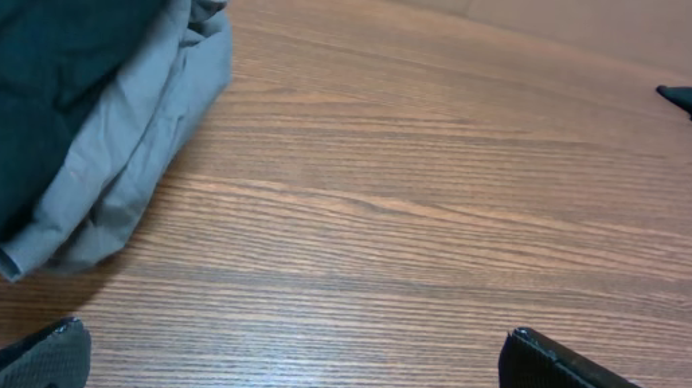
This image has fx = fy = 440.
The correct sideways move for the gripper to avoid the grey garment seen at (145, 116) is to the right.
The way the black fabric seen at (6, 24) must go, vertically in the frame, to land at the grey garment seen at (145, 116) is down.
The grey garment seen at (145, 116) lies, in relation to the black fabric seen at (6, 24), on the right side of it in the image.
